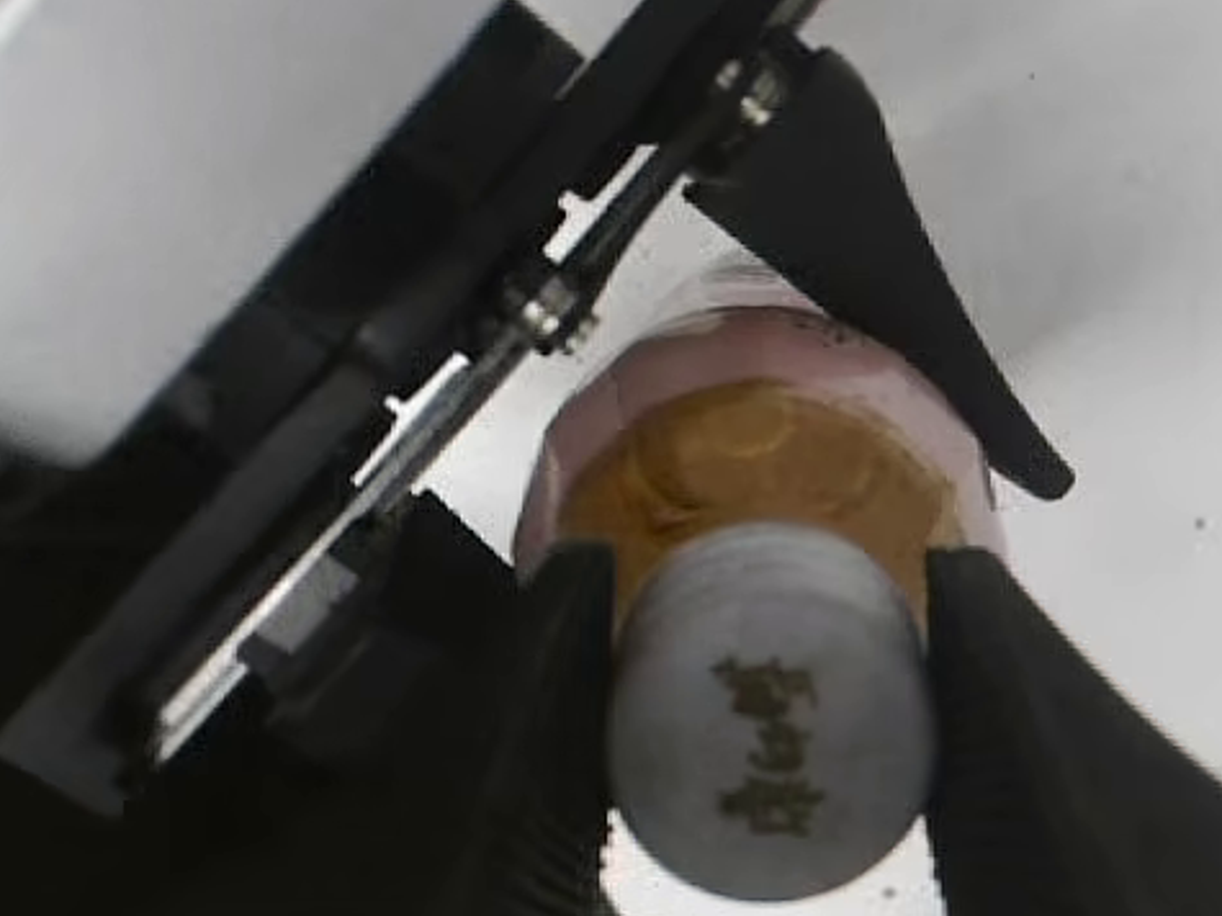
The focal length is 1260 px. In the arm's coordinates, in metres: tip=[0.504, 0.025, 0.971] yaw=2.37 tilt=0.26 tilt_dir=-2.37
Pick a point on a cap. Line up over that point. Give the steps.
Cap: pixel (770, 714)
Where the gripper would land: (776, 646)
Error right in the picture ≈ -0.001 m
Error up in the picture ≈ 0.001 m
Picture right, in the arm's axes = (cos(yaw), sin(yaw)) = (cos(2.37), sin(2.37)) = (-0.717, 0.697)
Picture up, in the arm's axes = (-sin(yaw), cos(yaw)) = (-0.697, -0.717)
Move = error right × picture right + error up × picture up = -0.001 × (-0.717, 0.697) + 0.001 × (-0.697, -0.717) = (0.000, -0.001) m
Target = tip + move = (0.504, 0.025) + (0.000, -0.001) = (0.504, 0.024) m
Length of the move = √(0.000² + (-0.001)²) = 0.001 m
Lined up before the move (within 0.02 m)? 0.001 < 0.02, so yes
